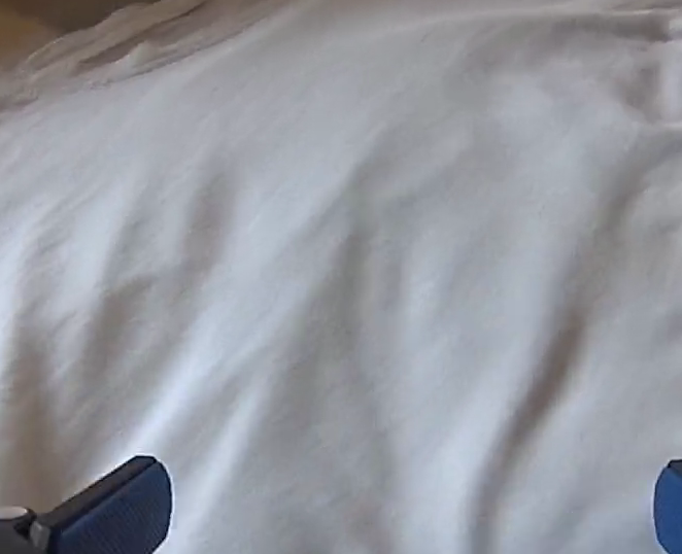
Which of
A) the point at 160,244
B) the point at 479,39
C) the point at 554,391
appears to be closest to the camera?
the point at 554,391

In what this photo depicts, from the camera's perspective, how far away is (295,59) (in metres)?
0.312

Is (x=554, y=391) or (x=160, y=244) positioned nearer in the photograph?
(x=554, y=391)

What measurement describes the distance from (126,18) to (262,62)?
0.318ft

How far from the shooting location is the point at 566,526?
159 millimetres

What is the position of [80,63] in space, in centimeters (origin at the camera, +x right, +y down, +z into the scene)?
(-12.4, -10.0, 33.9)

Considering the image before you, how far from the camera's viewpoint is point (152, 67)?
1.069 feet

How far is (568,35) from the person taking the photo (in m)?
0.306

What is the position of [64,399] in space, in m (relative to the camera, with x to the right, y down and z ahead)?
(-0.076, 0.033, 0.199)

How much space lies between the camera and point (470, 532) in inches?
6.38

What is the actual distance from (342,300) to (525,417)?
6.2 centimetres

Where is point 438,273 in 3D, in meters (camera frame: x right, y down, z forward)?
(0.028, -0.001, 0.218)

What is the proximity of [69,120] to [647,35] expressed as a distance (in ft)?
0.816

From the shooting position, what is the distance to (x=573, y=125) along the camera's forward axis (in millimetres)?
262

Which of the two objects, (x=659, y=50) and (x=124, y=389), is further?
(x=659, y=50)

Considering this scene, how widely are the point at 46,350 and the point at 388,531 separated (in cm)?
11.2

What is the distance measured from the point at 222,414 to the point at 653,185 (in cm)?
15.4

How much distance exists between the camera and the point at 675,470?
0.130 meters

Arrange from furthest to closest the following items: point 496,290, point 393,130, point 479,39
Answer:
1. point 479,39
2. point 393,130
3. point 496,290

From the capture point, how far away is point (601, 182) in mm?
240

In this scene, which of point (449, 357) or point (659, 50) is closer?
point (449, 357)

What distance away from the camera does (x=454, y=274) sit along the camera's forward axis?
21.8 centimetres

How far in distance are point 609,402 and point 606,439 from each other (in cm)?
1.1
